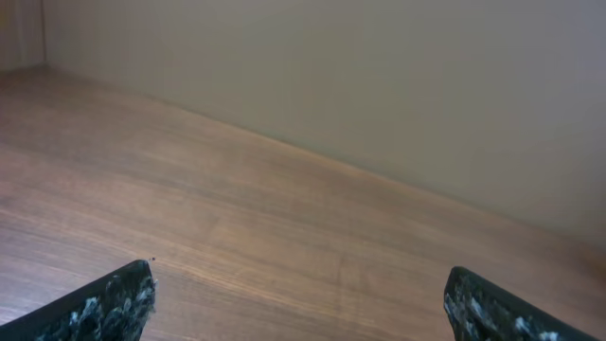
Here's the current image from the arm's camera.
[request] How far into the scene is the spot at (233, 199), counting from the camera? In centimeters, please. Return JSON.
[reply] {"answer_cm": 43.2}
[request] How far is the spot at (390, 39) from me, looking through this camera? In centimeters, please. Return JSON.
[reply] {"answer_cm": 54.3}
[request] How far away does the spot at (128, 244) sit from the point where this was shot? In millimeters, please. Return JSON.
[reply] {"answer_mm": 313}
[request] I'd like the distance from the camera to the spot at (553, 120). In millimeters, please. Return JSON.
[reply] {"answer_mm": 578}
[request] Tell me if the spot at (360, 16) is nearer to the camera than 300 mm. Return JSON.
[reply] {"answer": false}
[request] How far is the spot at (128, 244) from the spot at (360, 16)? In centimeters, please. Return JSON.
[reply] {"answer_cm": 49.4}
